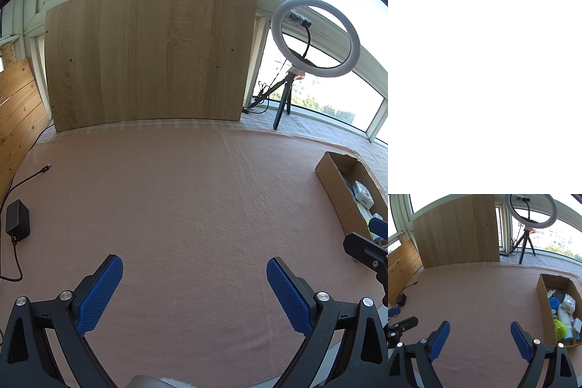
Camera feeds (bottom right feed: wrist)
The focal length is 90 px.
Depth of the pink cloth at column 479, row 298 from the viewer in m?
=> 0.32 m
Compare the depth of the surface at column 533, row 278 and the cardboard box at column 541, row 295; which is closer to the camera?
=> the cardboard box at column 541, row 295
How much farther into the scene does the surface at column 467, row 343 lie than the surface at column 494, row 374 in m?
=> 0.07 m
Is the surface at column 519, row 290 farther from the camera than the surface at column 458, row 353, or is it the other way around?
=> the surface at column 519, row 290
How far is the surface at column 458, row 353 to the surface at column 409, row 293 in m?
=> 0.46 m
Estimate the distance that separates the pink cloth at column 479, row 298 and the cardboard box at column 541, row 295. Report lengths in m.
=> 0.22 m
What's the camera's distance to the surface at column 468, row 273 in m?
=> 0.44 m
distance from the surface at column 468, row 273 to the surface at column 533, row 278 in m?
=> 0.31 m
